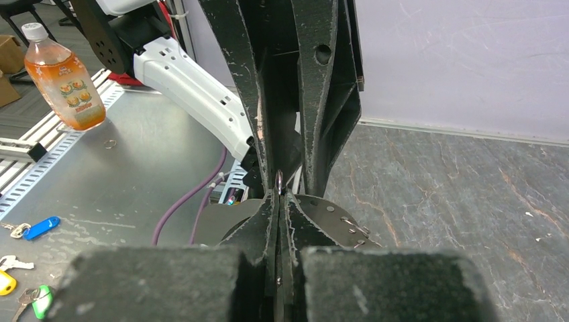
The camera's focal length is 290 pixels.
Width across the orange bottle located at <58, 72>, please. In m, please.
0.089 m
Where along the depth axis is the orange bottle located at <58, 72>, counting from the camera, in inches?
20.1 in
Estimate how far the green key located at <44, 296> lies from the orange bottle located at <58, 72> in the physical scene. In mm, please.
371 mm
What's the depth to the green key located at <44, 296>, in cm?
37.9 cm
